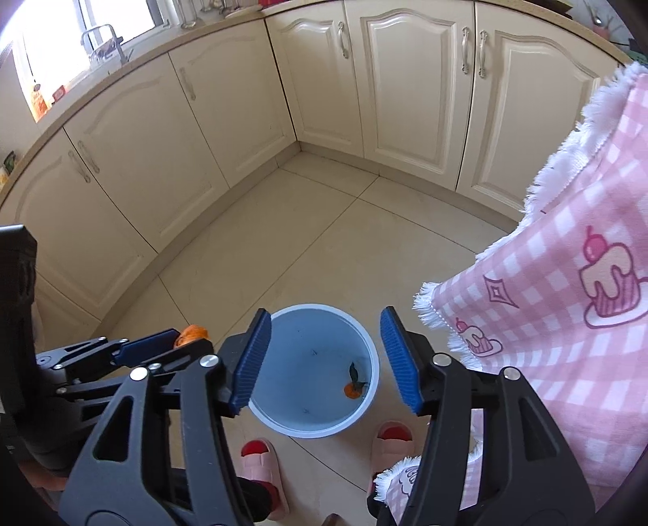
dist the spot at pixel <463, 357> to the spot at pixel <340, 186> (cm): 90
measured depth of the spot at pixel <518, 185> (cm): 59
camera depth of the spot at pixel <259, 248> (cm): 89
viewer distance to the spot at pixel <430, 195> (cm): 91
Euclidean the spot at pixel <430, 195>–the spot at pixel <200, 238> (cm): 97
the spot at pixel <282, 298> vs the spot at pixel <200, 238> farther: spot at pixel <200, 238>
